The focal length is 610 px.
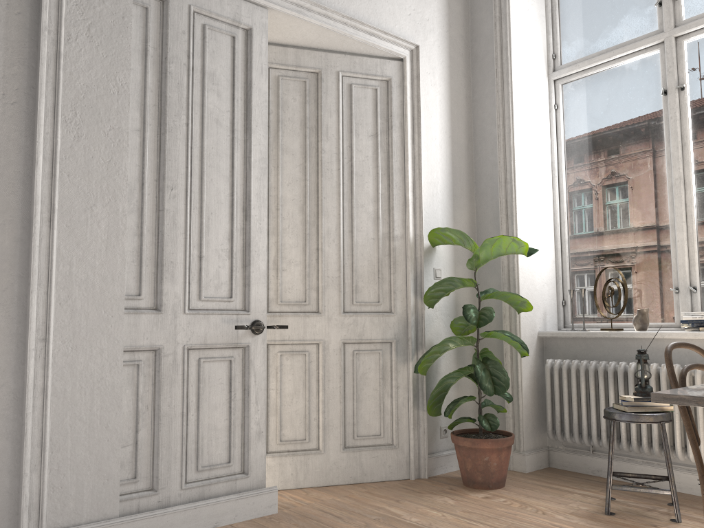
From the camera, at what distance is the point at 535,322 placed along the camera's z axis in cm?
431

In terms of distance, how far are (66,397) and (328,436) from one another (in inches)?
65.5

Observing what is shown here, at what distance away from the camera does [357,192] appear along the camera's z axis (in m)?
4.03

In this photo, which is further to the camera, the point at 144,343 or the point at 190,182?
the point at 190,182

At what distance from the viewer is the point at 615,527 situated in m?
2.97

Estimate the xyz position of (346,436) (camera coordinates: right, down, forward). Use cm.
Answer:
(-3, 106, 386)

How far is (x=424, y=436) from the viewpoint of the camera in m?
3.98

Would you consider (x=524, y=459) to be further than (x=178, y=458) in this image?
Yes

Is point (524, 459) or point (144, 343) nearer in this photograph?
point (144, 343)

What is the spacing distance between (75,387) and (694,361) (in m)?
3.35

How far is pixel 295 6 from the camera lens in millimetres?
3616

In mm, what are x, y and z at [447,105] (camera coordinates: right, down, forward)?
(694, -1193, 4443)

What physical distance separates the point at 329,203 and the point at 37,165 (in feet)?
5.91

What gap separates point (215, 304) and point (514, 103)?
2.60m

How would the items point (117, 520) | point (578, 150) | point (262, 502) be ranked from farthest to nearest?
point (578, 150) → point (262, 502) → point (117, 520)

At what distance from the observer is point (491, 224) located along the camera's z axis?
4428mm

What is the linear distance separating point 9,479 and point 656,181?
402 cm

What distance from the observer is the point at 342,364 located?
3.88 meters

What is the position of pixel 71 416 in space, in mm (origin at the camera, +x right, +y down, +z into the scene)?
(-1225, 641, 2660)

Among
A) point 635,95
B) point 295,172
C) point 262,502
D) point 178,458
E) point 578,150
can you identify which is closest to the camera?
point 178,458

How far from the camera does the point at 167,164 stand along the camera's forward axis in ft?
10.0

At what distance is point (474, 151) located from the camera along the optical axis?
15.1 feet

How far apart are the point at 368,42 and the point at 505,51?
1.10m
